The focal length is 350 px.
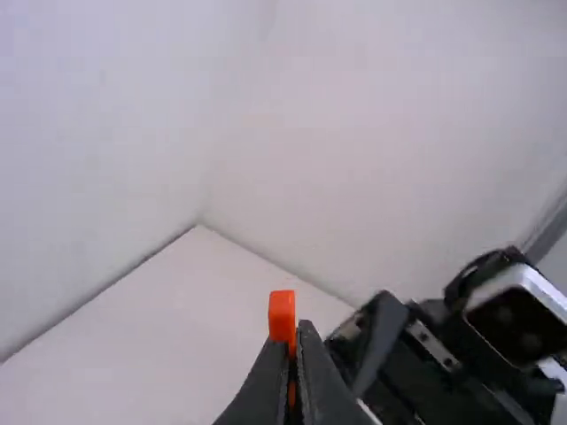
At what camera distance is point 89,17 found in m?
0.379

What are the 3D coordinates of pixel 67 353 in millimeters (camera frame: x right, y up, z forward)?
(-348, -215, 534)

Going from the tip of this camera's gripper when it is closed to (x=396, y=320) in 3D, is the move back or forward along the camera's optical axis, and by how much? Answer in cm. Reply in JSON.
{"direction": "forward", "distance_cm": 10.4}

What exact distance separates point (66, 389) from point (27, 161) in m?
0.326

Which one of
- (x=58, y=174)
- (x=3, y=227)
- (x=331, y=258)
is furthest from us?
(x=331, y=258)

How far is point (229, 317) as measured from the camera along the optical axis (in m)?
0.756

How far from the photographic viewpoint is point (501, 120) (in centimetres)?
77.1

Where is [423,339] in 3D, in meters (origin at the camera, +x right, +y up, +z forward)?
(0.086, -0.080, 0.222)

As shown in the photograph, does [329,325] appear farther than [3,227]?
Yes

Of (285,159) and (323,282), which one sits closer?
(285,159)

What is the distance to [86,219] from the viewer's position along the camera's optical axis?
54.4 cm

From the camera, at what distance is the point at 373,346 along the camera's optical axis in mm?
181

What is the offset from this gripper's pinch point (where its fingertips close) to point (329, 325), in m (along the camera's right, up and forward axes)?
(0.097, -0.246, 0.790)

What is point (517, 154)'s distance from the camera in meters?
0.785

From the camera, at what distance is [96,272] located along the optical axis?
640 millimetres

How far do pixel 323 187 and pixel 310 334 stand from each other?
844mm

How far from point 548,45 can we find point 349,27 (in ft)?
1.353

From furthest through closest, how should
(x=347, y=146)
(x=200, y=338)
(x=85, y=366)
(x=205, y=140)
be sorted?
1. (x=347, y=146)
2. (x=205, y=140)
3. (x=200, y=338)
4. (x=85, y=366)

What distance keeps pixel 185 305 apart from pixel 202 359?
135 millimetres

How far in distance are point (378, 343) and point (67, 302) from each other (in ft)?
1.993

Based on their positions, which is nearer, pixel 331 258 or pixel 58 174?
pixel 58 174

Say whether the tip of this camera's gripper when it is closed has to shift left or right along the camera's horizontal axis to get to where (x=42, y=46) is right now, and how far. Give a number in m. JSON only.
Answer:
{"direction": "left", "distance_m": 0.251}

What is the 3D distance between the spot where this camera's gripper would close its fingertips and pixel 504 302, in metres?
0.150

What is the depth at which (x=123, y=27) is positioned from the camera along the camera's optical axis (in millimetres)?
430

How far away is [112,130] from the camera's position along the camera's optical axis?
503mm

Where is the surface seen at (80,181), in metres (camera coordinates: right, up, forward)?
(-0.302, 0.049, 0.492)

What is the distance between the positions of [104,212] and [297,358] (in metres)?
0.596
